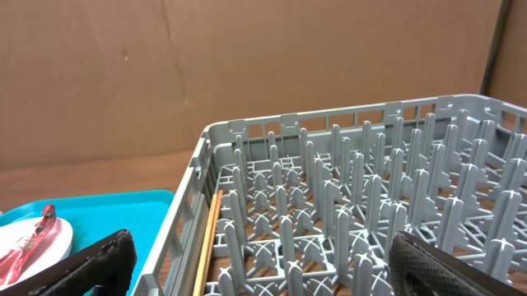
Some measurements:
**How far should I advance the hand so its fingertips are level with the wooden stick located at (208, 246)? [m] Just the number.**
0.17

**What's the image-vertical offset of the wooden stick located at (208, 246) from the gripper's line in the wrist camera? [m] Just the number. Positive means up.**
-0.17

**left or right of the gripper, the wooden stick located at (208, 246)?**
left

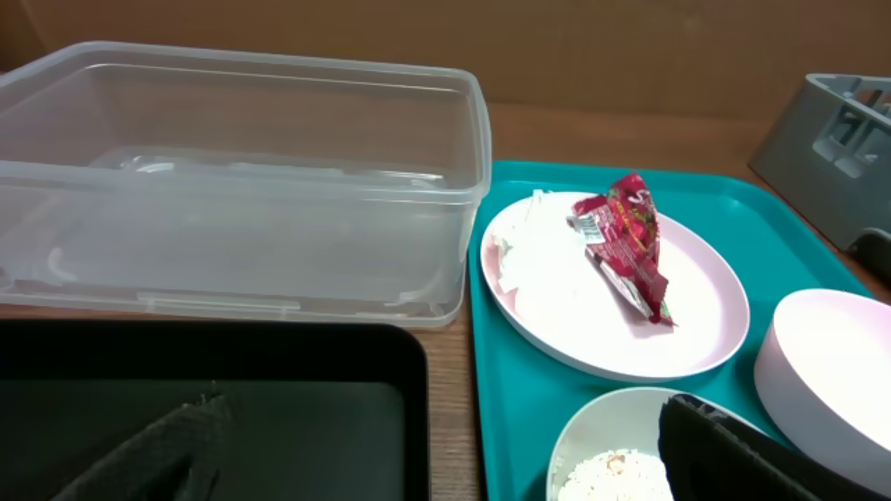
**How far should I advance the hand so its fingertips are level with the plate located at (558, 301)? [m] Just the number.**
0.20

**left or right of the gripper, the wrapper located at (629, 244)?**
right

